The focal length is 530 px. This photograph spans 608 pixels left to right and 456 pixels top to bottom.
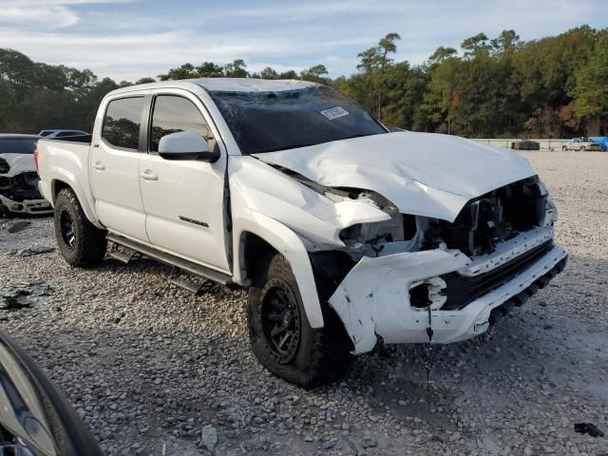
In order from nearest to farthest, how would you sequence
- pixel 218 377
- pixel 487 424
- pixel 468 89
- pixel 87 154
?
pixel 487 424, pixel 218 377, pixel 87 154, pixel 468 89

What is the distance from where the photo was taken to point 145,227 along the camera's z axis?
4.55 meters

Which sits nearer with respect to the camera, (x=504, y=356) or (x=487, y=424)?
(x=487, y=424)

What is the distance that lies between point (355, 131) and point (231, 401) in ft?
7.70

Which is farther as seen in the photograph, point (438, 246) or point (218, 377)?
point (218, 377)

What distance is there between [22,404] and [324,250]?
5.54ft

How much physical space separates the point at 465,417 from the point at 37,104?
75.3 m

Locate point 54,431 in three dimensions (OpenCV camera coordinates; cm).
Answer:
(-76, 62, 160)

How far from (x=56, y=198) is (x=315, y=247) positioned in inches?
176

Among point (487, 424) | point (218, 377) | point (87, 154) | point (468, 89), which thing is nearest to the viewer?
point (487, 424)

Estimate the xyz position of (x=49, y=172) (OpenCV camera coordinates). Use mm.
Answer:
(-2977, -651, 6152)

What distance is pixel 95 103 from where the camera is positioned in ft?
235

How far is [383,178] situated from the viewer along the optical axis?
3.02 meters

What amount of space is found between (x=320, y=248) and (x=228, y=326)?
1677 mm

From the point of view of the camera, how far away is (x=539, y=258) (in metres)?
3.66

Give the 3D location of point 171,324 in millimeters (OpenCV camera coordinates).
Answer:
(-1106, 805, 4383)

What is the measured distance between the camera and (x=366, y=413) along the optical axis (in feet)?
10.0

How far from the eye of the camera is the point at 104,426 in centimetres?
295

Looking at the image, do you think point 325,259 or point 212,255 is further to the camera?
point 212,255

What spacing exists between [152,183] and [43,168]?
2844mm

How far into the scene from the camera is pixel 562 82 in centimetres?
7581

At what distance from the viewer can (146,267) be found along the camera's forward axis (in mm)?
6051

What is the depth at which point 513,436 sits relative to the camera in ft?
9.20
